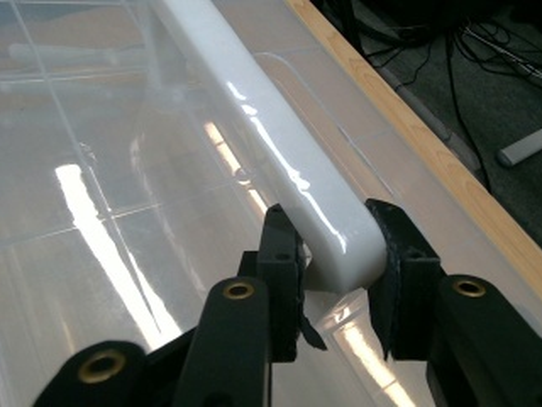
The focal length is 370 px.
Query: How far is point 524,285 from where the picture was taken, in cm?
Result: It's roughly 33.2 centimeters from the lens.
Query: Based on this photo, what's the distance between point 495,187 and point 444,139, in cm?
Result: Best guess: 24.0 centimeters.
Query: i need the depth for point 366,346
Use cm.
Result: 29.5 centimeters.
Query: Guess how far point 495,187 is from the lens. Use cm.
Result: 119.7 centimeters, roughly.
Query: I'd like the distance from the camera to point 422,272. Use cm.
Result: Roughly 7.1 centimeters from the viewpoint.
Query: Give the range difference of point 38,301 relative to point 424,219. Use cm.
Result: About -6.2 centimeters.
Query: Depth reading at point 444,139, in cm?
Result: Its depth is about 128.0 centimeters.
